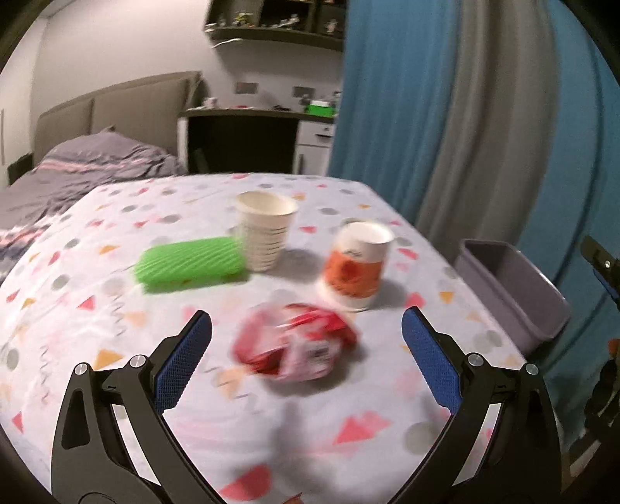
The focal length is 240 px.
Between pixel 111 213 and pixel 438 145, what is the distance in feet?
2.57

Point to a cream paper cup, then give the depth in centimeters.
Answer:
[266,235], 24.7 centimeters

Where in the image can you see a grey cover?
[89,171]

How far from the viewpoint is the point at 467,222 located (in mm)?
487

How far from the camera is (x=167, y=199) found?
41.4 cm

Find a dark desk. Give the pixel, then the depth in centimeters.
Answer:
(240,140), 142.6 centimeters

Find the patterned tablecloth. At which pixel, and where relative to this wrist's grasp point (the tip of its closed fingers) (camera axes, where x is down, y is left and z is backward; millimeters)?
(116, 310), offset (32, 200, -52)

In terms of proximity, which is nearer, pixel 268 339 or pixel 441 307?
pixel 268 339

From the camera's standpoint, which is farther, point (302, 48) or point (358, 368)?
point (302, 48)

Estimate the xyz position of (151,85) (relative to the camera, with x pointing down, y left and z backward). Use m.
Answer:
(-1.173, 1.123, -1.125)

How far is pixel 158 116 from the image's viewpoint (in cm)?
120.8

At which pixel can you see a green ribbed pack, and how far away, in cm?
(190, 264), 23.2 cm

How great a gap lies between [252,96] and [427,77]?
1.49 m

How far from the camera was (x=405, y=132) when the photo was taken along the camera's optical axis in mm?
663

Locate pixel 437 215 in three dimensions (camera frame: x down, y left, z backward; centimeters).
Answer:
(-8.0, -33.0, -52.9)

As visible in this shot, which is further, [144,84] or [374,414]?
[144,84]

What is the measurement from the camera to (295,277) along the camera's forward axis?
10.91 inches

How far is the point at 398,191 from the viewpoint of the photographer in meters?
0.71

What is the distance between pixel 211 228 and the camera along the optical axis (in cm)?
34.2

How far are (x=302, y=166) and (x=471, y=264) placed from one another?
1.25 m

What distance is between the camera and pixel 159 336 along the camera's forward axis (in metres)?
0.18

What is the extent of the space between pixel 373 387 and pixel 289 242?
229 millimetres
